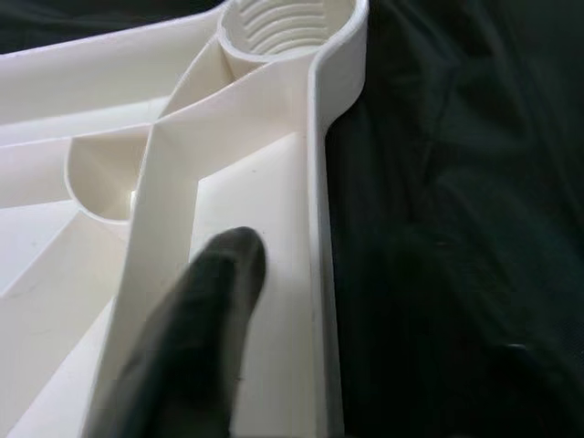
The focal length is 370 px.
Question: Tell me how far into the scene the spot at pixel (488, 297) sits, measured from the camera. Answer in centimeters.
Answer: Around 7.8 centimeters

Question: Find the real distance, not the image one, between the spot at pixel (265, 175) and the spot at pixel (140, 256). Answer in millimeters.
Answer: Around 49 millimeters

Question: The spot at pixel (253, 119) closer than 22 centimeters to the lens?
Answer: Yes

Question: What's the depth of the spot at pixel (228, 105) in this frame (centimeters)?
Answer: Around 12.4 centimeters

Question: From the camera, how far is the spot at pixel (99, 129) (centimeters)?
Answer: Around 14.3 centimeters

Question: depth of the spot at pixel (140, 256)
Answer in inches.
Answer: Around 4.5 inches

